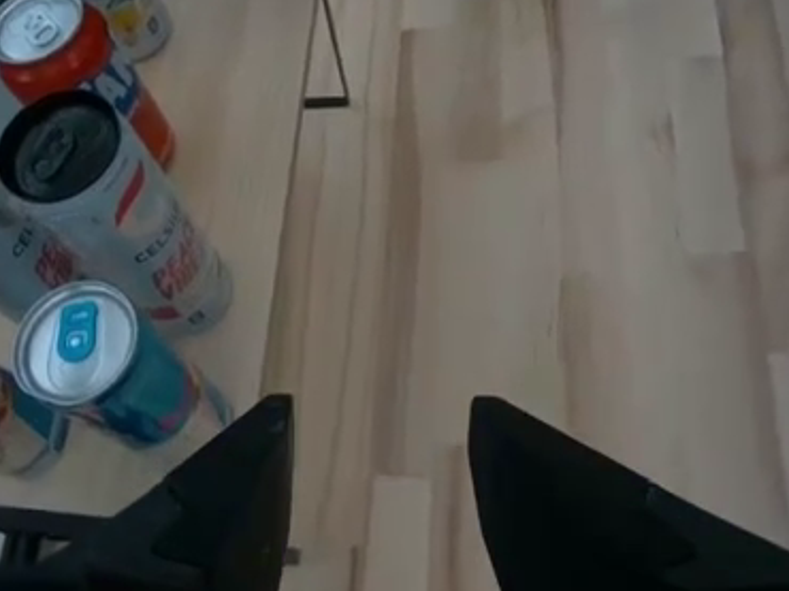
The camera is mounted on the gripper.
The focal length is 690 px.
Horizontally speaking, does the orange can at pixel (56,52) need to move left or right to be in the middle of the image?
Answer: right
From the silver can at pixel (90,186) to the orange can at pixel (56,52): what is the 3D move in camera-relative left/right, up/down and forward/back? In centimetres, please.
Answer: left by 4.5 centimetres, up by 8.3 centimetres and forward by 8.1 centimetres
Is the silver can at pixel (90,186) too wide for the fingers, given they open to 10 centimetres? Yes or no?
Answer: no
